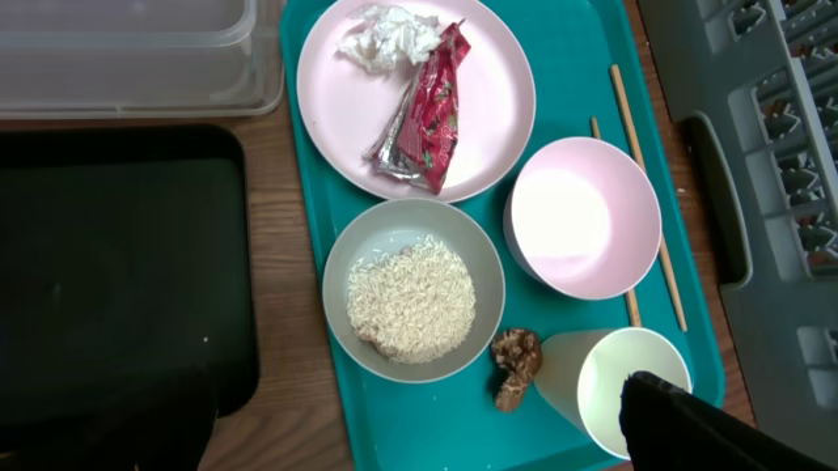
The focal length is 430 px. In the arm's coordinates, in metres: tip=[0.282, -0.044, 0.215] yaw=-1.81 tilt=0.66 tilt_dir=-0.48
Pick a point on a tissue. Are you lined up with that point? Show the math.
Tissue: pixel (397, 37)
Going straight down, the gripper lands at: (363, 337)
Gap right in the image ≈ 0.017 m
Gap up in the image ≈ 0.221 m
Image right, in the arm's axes = (cos(yaw), sin(yaw)) = (cos(-1.81), sin(-1.81)) = (-0.237, -0.972)
Image up, in the arm's axes = (-sin(yaw), cos(yaw)) = (0.972, -0.237)
Move = gap right · image right + gap up · image up = 0.017 · (-0.237, -0.972) + 0.221 · (0.972, -0.237) = (0.211, -0.069) m
Target = tip + move = (0.282, -0.044) + (0.211, -0.069) = (0.493, -0.113) m
Distance to move = √(0.211² + (-0.069)²) = 0.222 m
Lined up (within 0.02 m)? 0.222 ≥ 0.02, so no
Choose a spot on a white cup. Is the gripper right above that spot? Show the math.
White cup: pixel (571, 390)
Going straight down, the gripper lands at: (363, 337)
Gap right in the image ≈ 0.122 m
Gap up in the image ≈ -0.028 m
Image right, in the arm's axes = (cos(yaw), sin(yaw)) = (cos(-1.81), sin(-1.81)) = (-0.237, -0.972)
Image up, in the arm's axes = (-sin(yaw), cos(yaw)) = (0.972, -0.237)
Move = gap right · image right + gap up · image up = 0.122 · (-0.237, -0.972) + (-0.028) · (0.972, -0.237) = (-0.056, -0.112) m
Target = tip + move = (0.282, -0.044) + (-0.056, -0.112) = (0.226, -0.156) m
Distance to move = √((-0.056)² + (-0.112)²) = 0.125 m
Lined up (within 0.02 m)? 0.125 ≥ 0.02, so no
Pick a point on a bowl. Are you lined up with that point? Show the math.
Bowl: pixel (397, 223)
Going straight down, the gripper lands at: (363, 337)
Gap right in the image ≈ 0.022 m
Gap up in the image ≈ 0.083 m
Image right, in the arm's axes = (cos(yaw), sin(yaw)) = (cos(-1.81), sin(-1.81)) = (-0.237, -0.972)
Image up, in the arm's axes = (-sin(yaw), cos(yaw)) = (0.972, -0.237)
Move = gap right · image right + gap up · image up = 0.022 · (-0.237, -0.972) + 0.083 · (0.972, -0.237) = (0.075, -0.041) m
Target = tip + move = (0.282, -0.044) + (0.075, -0.041) = (0.357, -0.085) m
Distance to move = √(0.075² + (-0.041)²) = 0.085 m
Lined up (within 0.02 m)? 0.085 ≥ 0.02, so no
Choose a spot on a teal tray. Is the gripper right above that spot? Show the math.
Teal tray: pixel (423, 427)
Going straight down, the gripper lands at: (363, 337)
Gap right in the image ≈ 0.048 m
Gap up in the image ≈ -0.065 m
Image right, in the arm's axes = (cos(yaw), sin(yaw)) = (cos(-1.81), sin(-1.81)) = (-0.237, -0.972)
Image up, in the arm's axes = (-sin(yaw), cos(yaw)) = (0.972, -0.237)
Move = gap right · image right + gap up · image up = 0.048 · (-0.237, -0.972) + (-0.065) · (0.972, -0.237) = (-0.075, -0.031) m
Target = tip + move = (0.282, -0.044) + (-0.075, -0.031) = (0.207, -0.075) m
Distance to move = √((-0.075)² + (-0.031)²) = 0.081 m
Lined up (within 0.02 m)? 0.081 ≥ 0.02, so no
